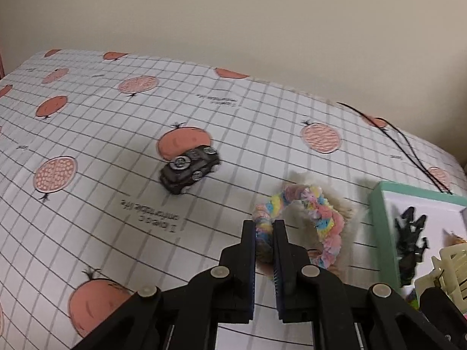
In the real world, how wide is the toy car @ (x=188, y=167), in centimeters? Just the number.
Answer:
3.2
